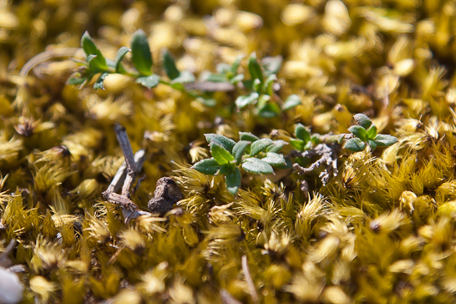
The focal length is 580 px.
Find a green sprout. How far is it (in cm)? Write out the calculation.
Position in the image: (137, 62)
Opposite edges: (80, 62), (192, 73)
Size in pixels = sqrt((192 - 80)**2 + (73 - 62)**2) = 113 px
Actual size ~ 2.0 cm
Distance from the camera = focal length * actual size / size in pixels = 580 * 2.0 / 113 = 10.3 cm
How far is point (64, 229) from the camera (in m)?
0.096
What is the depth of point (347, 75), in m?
0.114
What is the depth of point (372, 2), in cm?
12.1
